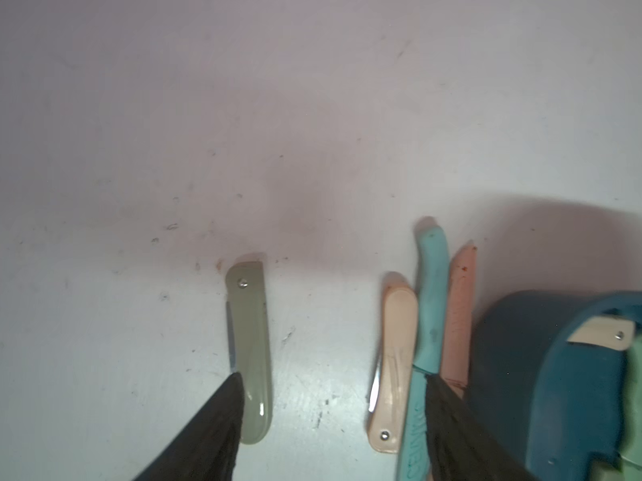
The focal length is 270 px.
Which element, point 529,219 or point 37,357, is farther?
point 529,219

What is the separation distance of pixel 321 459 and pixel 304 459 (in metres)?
0.010

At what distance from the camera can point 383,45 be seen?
0.170m

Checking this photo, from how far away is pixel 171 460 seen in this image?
0.204ft

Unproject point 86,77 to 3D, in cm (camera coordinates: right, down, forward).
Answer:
(-13.2, -8.6, 15.5)

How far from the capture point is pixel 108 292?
0.520 feet

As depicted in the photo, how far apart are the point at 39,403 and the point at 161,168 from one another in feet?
0.460

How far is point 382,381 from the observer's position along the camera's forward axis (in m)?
0.165

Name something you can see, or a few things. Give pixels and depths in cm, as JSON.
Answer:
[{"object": "grey-green fruit knife", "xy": [251, 354], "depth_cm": 16.6}, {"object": "table", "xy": [111, 124], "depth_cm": 15.7}]

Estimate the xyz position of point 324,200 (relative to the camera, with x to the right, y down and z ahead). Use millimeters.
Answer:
(3, -23, 168)

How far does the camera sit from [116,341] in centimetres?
15.9

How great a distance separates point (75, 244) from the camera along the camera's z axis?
0.156 m

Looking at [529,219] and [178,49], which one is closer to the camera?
[178,49]

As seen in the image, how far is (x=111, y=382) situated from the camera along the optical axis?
16.0 centimetres

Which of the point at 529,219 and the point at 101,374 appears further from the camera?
the point at 529,219

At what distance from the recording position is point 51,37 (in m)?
0.153

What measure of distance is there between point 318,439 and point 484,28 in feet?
0.905

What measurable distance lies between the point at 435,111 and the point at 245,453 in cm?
23.5
